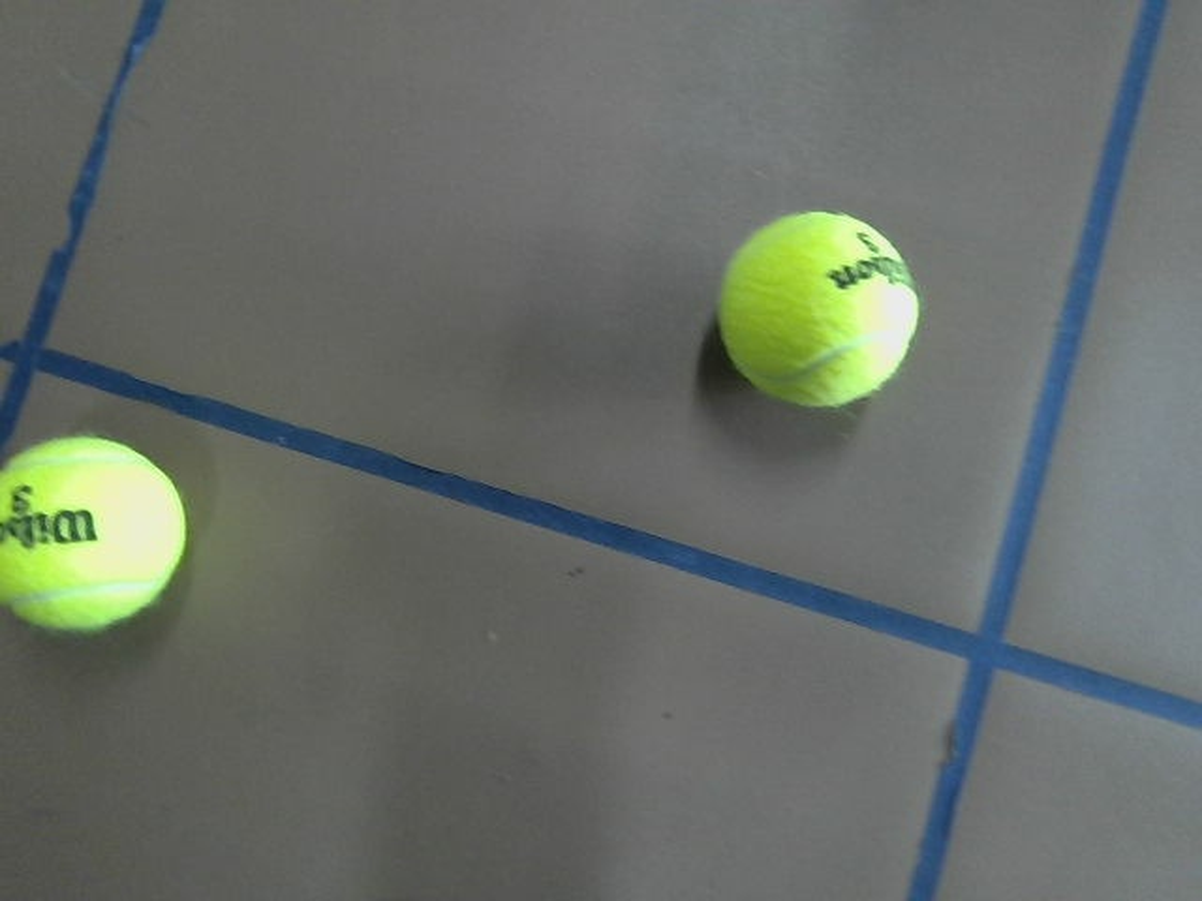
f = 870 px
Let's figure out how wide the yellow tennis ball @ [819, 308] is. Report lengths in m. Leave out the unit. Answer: 0.065
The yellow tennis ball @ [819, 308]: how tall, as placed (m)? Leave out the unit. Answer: 0.064
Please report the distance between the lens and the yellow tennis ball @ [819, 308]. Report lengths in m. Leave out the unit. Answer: 0.284
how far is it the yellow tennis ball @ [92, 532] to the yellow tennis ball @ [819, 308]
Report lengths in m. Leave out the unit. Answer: 0.256
